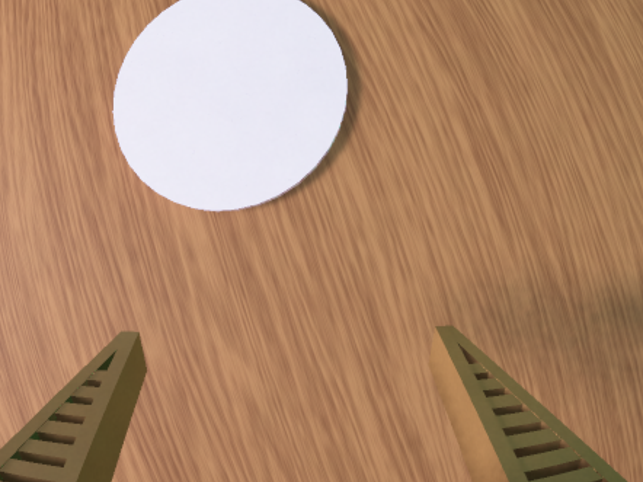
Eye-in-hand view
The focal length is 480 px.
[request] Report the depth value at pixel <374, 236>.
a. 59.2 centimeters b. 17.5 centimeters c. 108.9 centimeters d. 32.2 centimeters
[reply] b. 17.5 centimeters
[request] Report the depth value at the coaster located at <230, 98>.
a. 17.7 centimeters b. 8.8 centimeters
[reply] a. 17.7 centimeters
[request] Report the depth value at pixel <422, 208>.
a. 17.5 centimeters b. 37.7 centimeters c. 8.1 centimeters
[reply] a. 17.5 centimeters
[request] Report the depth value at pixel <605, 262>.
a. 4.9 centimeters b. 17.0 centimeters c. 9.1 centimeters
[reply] b. 17.0 centimeters
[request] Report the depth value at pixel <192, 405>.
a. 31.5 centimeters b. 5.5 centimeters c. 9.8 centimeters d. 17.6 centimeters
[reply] d. 17.6 centimeters
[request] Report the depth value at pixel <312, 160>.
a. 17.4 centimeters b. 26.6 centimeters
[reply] a. 17.4 centimeters
